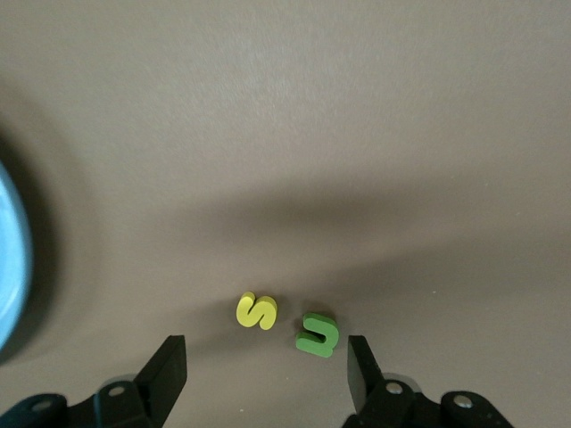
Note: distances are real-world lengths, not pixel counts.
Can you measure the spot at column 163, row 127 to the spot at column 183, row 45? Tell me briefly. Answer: roughly 1.8in
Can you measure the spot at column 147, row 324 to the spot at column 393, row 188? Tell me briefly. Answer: roughly 6.8in
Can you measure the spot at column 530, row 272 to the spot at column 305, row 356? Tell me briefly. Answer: roughly 5.8in
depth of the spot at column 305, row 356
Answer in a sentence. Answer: The camera is 8.7in from the spot at column 305, row 356.
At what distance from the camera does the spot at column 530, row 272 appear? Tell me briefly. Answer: Roughly 8.2in from the viewpoint.
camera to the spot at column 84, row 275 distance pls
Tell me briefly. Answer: 8.4in.
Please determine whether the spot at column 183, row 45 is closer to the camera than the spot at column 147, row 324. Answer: yes
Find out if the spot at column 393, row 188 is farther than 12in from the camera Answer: no
